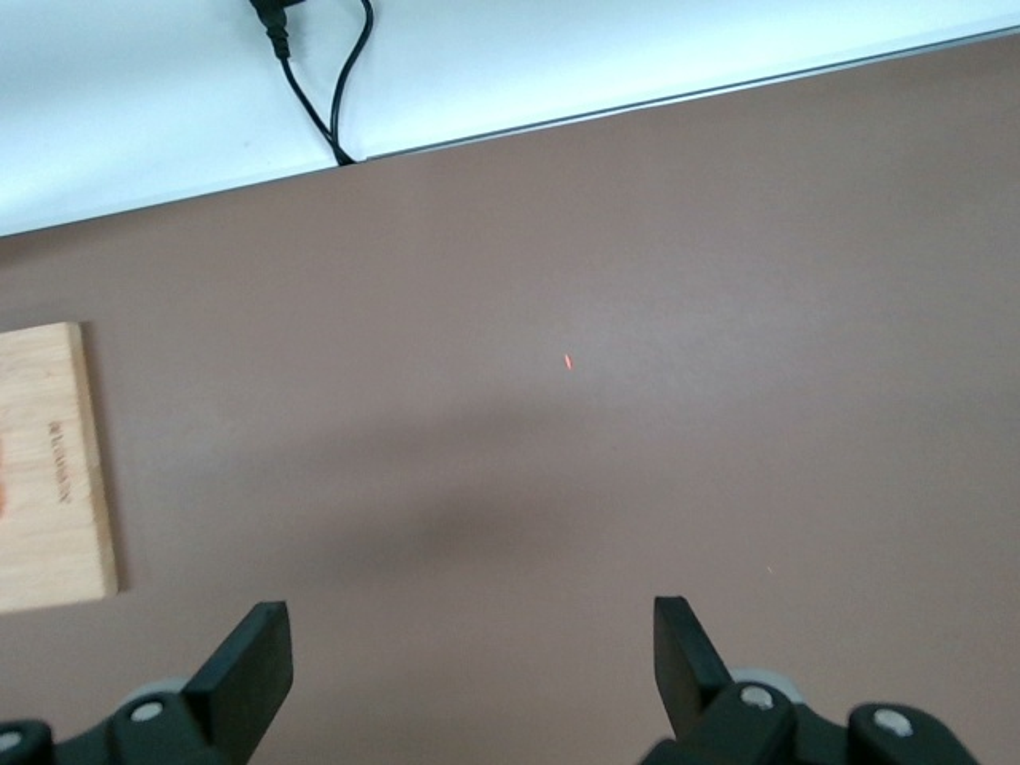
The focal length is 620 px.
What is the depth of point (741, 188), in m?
0.50
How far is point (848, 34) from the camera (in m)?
0.49
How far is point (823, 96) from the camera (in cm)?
49.2
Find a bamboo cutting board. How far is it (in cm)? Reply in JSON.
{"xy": [54, 521], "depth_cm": 52.6}
